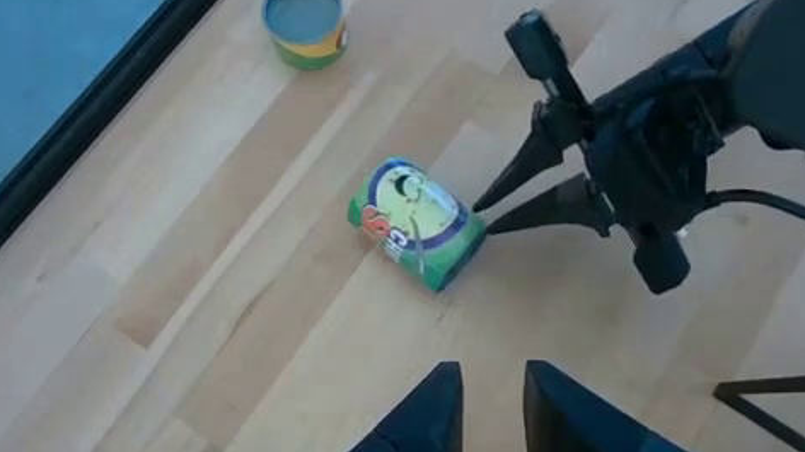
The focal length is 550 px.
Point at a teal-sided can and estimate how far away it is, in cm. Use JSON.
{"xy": [406, 212], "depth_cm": 37.6}
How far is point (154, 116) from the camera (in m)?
0.45
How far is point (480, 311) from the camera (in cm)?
42.1
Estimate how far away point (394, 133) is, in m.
0.45
